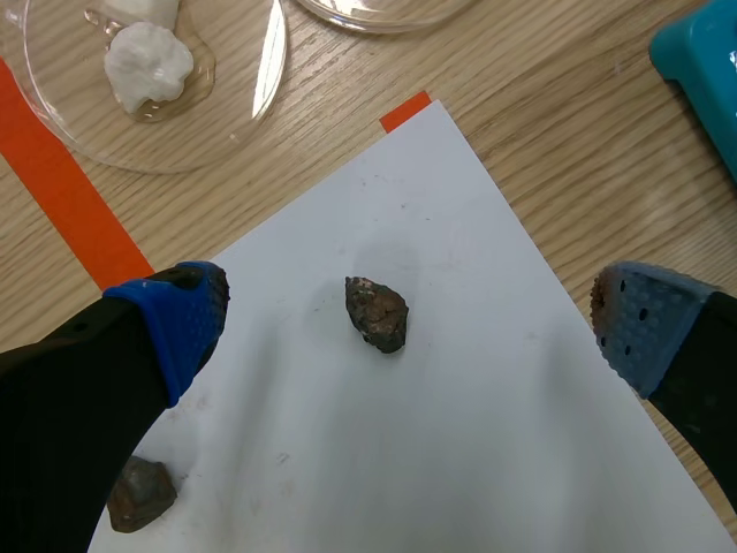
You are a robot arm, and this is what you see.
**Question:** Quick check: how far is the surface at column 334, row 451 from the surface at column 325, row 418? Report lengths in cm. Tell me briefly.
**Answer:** 1.3 centimetres or so.

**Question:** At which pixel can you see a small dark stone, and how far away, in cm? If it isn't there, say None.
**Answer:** column 377, row 315, 14.2 centimetres

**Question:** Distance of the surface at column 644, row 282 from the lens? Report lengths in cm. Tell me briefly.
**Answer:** It's roughly 9.1 centimetres from the lens.

